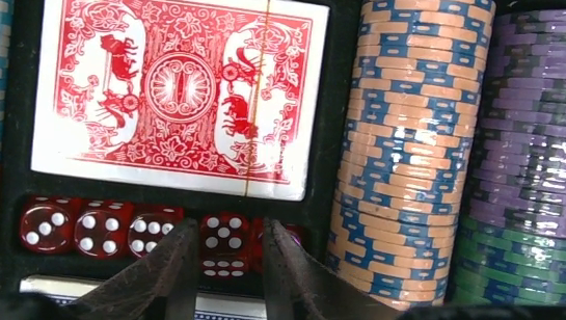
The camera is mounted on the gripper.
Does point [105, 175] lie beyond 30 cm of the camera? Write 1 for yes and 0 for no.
0
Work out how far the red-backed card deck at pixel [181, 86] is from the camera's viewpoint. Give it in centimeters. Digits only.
14.2
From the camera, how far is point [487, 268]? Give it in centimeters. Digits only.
15.3
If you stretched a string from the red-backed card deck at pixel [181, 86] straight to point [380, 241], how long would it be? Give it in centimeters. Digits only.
7.8
